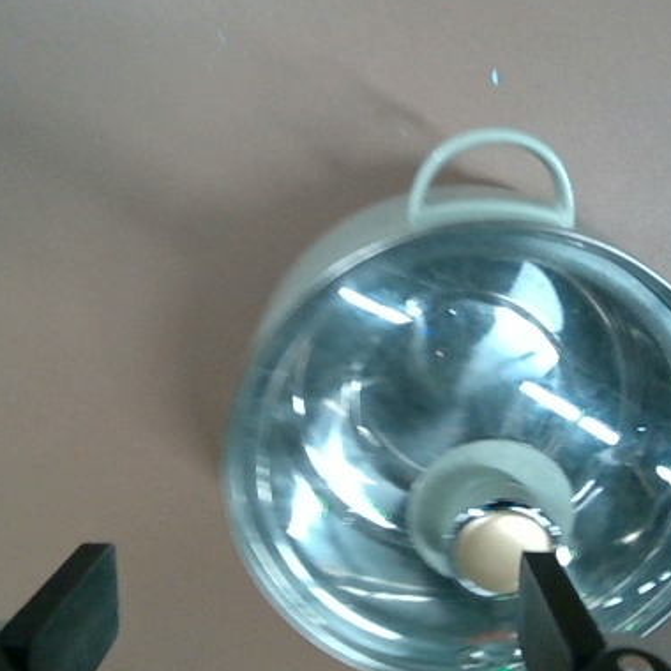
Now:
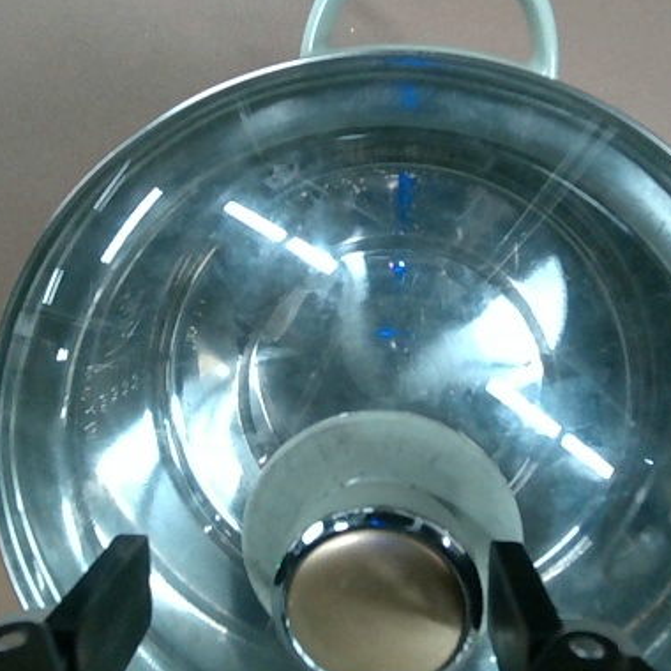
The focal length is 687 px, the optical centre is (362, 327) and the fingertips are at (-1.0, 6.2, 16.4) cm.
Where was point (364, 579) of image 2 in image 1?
[498, 539]
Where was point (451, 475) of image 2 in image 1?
[532, 475]
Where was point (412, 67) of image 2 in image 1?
[485, 227]
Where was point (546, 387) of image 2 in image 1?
[563, 387]
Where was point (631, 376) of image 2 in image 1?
[620, 370]
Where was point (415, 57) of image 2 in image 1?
[487, 221]
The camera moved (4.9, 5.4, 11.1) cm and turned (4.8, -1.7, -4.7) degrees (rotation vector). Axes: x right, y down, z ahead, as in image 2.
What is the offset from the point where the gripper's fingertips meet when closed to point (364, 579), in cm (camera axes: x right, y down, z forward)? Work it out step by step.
Same point in image 1: (498, 539)
Lens distortion: small
Without the rotation = (498, 539) rotated by (-4.8, 1.7, 4.7) degrees = (503, 617)
Parallax in x = 503 - 364 = 139 px
Pixels from centre = 503 - 362 = 141 px
Depth = (focal length * move right - pixels from centre * move ahead) / parallax = (687 * 4.9 - 141 * 11.1) / 139 = (3366.3 - 1565.1) / 139 = 1801.2 / 139 = 13.0 cm
Right of the camera = (x - centre x) * depth / focal length = (364 - 362) * 13.0 / 687 = 0.0 cm
Down from the camera = (y - centre y) * depth / focal length = (579 - 327) * 13.0 / 687 = 4.8 cm
From the fingertips = (right, down, depth) - fingertips = (0.0, 4.8, 13.0) - (-1.0, 6.2, 16.4) = (1.0, -1.4, -3.4) cm
Between the fingers? maybe
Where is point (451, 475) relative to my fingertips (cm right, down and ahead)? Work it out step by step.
Same point in image 1: (532, 475)
Lens distortion: small
Without the rotation = (532, 475) rotated by (-4.8, 1.7, 4.7) degrees = (542, 553)
Parallax in x = 542 - 451 = 91 px
Pixels from centre = 542 - 362 = 180 px
Depth = (focal length * move right - pixels from centre * move ahead) / parallax = (687 * 4.9 - 180 * 11.1) / 91 = (3366.3 - 1998) / 91 = 1368.3 / 91 = 15.0 cm
Right of the camera = (x - centre x) * depth / focal length = (451 - 362) * 15.0 / 687 = 1.9 cm
Down from the camera = (y - centre y) * depth / focal length = (475 - 327) * 15.0 / 687 = 3.2 cm
From the fingertips = (right, down, depth) - fingertips = (1.9, 3.2, 15.0) - (-1.0, 6.2, 16.4) = (2.9, -3.0, -1.4) cm
Between the fingers? no
